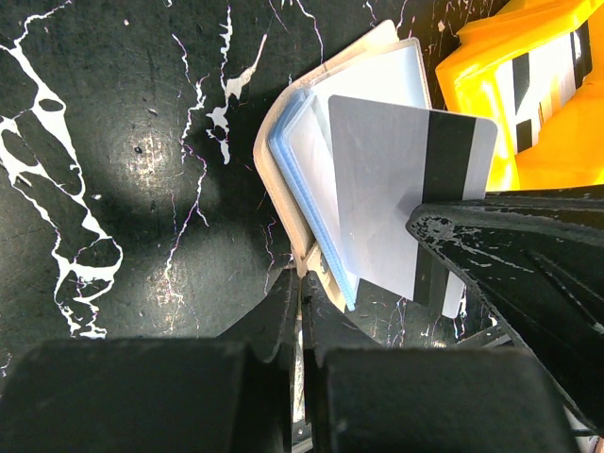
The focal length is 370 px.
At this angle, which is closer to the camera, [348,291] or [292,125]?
[292,125]

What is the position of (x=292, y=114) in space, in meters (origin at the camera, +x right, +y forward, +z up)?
(-0.005, 0.156, 0.049)

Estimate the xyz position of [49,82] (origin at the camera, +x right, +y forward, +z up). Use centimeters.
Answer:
(-9.4, 13.5, 5.5)

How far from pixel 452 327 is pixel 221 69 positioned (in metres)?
0.285

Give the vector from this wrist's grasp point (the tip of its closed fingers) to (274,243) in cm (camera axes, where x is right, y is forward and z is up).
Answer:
(-1.4, 5.6, 1.2)

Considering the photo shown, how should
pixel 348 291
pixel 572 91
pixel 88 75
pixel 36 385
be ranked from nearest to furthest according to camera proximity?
pixel 36 385 < pixel 88 75 < pixel 348 291 < pixel 572 91

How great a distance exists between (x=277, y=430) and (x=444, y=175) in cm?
8.8

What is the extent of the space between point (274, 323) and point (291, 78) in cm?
14.1

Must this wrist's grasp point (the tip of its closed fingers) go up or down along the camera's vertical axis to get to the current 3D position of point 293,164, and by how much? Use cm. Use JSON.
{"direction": "up", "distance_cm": 4.4}

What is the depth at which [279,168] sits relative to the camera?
14.0cm

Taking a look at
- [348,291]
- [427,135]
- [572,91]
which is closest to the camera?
[427,135]

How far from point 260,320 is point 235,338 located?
0.54 inches

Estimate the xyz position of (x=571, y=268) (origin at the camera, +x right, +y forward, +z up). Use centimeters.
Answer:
(6.9, 9.3, -1.0)

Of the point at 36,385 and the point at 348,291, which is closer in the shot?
the point at 36,385

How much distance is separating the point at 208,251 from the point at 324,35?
12.8 centimetres

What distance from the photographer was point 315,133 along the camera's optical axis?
6.86 inches

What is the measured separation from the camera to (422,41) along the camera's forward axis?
23.1 cm

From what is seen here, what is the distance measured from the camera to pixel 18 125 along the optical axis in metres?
0.133

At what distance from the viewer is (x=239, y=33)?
16.9cm

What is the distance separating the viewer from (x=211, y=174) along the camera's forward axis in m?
0.177

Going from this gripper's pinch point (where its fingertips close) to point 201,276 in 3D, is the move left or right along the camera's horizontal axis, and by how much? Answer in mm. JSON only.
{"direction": "left", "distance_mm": 50}

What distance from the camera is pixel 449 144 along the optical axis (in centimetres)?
10.9

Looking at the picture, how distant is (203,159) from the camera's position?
0.568 feet

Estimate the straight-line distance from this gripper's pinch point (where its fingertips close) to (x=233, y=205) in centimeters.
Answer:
6.0

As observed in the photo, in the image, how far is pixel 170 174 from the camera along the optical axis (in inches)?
6.56

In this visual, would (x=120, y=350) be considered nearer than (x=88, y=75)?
Yes

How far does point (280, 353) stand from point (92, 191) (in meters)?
0.124
